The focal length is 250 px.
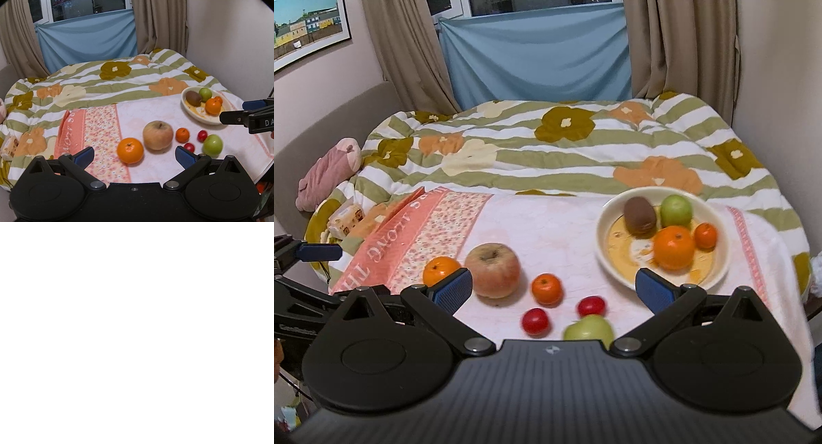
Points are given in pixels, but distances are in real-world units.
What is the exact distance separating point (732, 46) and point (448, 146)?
4.929 ft

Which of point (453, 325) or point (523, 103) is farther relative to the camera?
point (523, 103)

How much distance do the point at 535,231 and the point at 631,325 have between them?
0.672ft

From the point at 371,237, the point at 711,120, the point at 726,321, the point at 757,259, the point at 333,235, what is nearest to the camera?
the point at 726,321

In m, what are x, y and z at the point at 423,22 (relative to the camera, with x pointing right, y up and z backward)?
(-0.757, 1.121, -1.052)

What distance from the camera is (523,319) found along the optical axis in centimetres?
26.9

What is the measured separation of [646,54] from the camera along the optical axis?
1021 mm

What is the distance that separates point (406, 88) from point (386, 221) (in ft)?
4.645

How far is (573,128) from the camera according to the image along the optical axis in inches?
37.54

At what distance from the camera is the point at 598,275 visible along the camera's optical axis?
0.321m

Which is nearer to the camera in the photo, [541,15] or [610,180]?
[610,180]

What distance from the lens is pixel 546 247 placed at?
370mm

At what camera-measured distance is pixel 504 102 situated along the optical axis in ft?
4.062

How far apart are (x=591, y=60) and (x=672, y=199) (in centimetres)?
129.0

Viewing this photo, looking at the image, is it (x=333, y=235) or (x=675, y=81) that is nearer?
(x=333, y=235)

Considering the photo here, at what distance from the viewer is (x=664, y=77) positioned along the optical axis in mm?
1027

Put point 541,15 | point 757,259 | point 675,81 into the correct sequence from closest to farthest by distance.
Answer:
point 757,259 < point 675,81 < point 541,15

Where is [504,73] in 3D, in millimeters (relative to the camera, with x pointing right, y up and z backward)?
(-291, 861, -1406)

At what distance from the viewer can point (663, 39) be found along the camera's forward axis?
2.938 feet

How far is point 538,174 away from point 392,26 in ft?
4.586

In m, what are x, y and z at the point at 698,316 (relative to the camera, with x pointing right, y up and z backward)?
(0.053, -0.038, -0.075)

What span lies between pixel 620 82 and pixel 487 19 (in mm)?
897

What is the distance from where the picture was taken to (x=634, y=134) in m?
0.851
